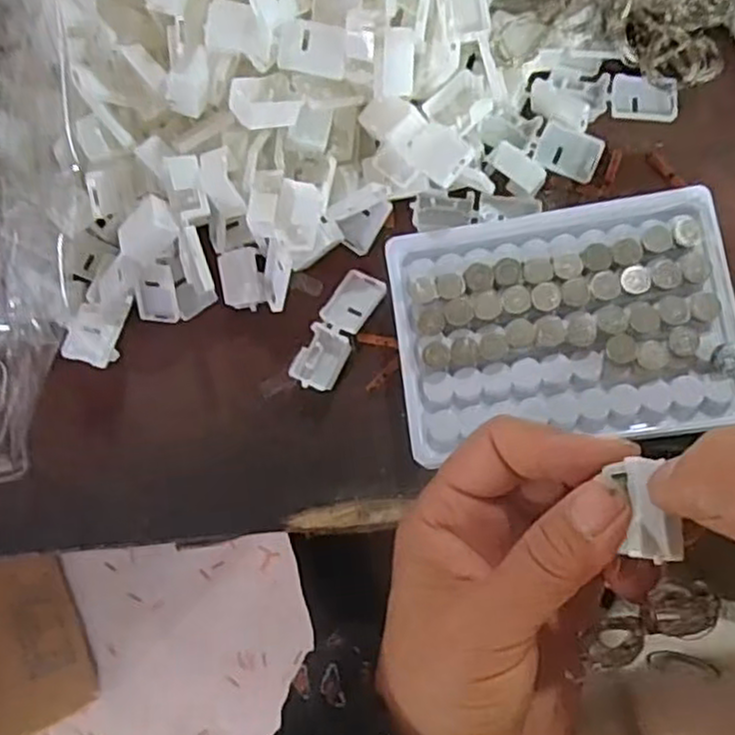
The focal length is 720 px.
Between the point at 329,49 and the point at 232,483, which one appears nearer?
the point at 329,49

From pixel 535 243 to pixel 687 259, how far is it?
0.058m

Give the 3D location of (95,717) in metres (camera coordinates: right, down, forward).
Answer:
(-0.393, 0.505, 1.033)

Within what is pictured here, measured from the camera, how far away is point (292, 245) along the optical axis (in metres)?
0.300

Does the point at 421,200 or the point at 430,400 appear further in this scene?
the point at 421,200

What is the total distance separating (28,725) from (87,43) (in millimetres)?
881

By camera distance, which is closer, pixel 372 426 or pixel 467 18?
pixel 467 18

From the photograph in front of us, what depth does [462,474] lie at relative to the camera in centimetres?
23.1

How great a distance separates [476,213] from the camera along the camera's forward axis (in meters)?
0.316

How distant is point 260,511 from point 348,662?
100mm

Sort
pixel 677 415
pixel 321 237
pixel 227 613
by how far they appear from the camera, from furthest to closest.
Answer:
pixel 227 613, pixel 321 237, pixel 677 415

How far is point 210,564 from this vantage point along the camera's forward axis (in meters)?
1.050

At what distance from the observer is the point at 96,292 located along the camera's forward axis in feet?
1.058

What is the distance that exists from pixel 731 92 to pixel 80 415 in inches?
12.75

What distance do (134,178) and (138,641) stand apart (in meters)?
0.885

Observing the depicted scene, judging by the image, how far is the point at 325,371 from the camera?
0.321 metres

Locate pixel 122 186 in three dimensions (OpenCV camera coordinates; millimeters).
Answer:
(-109, -80, 317)

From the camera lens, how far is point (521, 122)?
32.0cm

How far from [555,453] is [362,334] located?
0.129 meters

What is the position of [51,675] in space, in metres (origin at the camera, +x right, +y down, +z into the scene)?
(-0.415, 0.405, 0.940)

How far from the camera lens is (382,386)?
12.50 inches

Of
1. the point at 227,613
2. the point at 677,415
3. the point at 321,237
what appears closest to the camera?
the point at 677,415

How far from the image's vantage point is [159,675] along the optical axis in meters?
1.015
